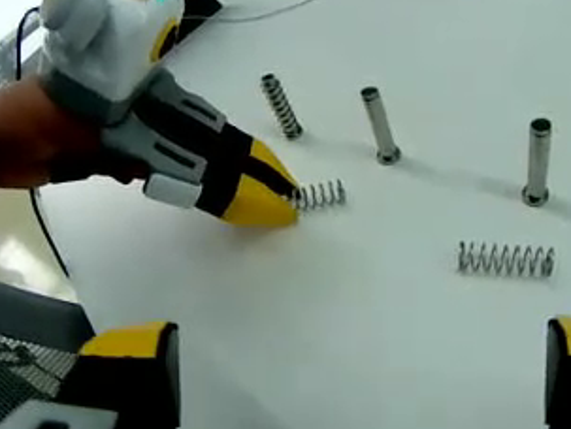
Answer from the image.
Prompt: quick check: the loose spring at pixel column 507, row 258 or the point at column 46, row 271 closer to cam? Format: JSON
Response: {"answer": "loose spring at pixel column 507, row 258"}

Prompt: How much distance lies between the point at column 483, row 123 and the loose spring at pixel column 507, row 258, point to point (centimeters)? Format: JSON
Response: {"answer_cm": 11.5}

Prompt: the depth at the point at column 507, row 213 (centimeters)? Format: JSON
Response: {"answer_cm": 20.3}

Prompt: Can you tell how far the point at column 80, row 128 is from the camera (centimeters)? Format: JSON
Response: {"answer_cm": 19.4}

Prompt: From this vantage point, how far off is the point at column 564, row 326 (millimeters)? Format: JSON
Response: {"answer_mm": 91}

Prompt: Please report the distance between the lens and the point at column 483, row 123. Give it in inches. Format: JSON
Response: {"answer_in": 9.9}

